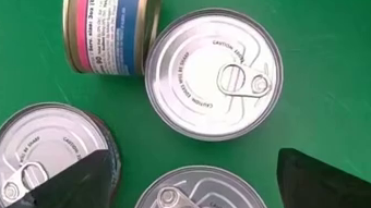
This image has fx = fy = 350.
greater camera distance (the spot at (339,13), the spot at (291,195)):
The spot at (339,13)
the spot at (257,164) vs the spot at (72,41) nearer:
The spot at (72,41)
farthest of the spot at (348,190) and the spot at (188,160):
The spot at (188,160)
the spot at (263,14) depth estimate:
0.262 m
